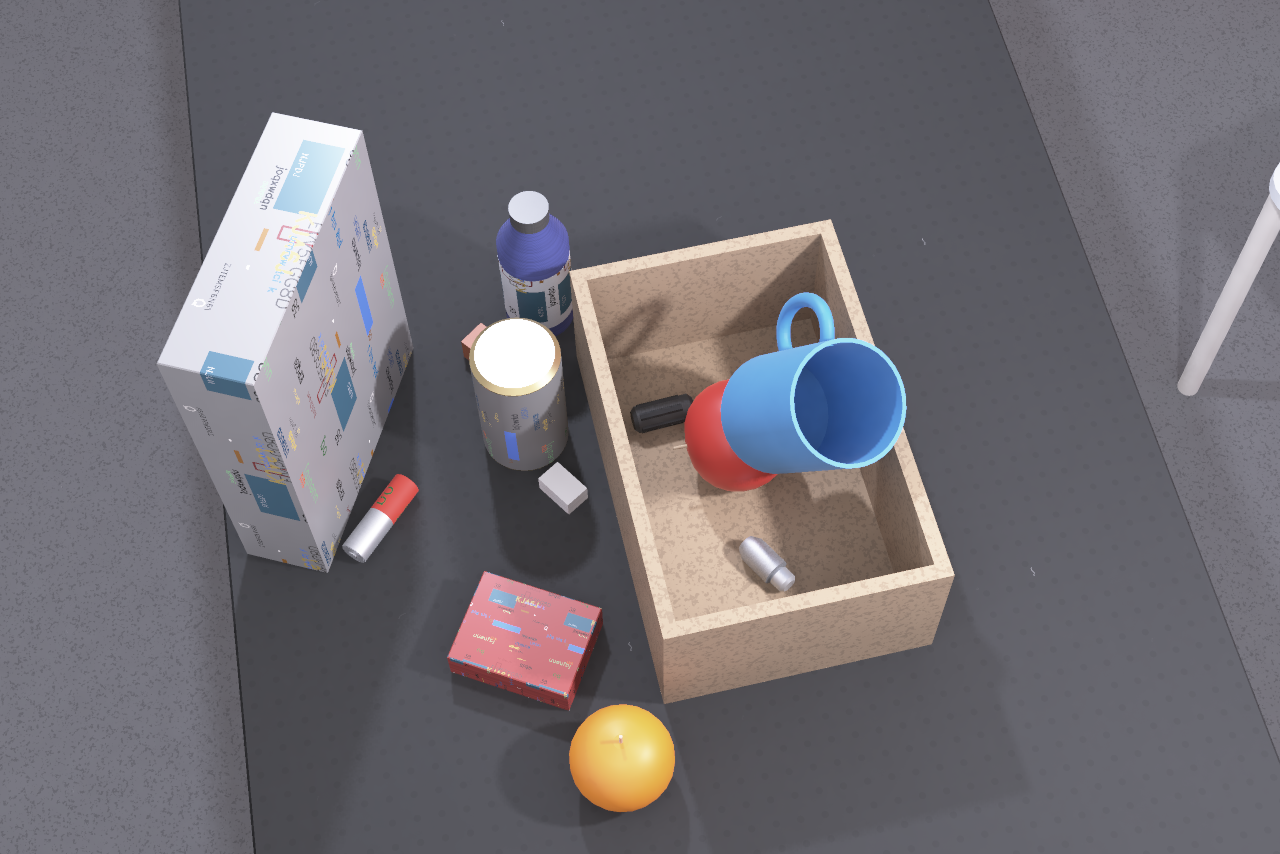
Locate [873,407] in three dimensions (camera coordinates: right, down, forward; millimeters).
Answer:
(163, -14, 1254)

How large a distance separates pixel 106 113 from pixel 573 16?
51.76 inches

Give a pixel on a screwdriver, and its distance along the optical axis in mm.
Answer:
(660, 413), 1374 mm

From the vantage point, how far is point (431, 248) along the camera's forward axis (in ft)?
4.861

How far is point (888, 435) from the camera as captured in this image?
122.2 cm

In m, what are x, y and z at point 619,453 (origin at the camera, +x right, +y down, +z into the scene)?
(-0.014, 0.018, 1.249)

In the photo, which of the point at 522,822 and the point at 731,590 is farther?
the point at 731,590

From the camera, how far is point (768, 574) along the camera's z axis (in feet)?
4.300

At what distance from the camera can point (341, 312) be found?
4.052 ft

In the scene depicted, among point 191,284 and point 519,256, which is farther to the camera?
point 191,284

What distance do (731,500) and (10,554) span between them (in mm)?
1318

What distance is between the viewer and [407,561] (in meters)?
1.343

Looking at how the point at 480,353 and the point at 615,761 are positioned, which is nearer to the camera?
the point at 615,761

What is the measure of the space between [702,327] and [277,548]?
36.9cm

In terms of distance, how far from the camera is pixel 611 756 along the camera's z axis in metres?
1.198

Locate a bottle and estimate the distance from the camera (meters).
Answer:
(535, 263), 1.348 meters

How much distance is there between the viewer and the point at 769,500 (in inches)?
53.54

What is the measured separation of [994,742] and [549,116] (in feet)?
2.142

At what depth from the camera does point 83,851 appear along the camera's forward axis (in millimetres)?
2137
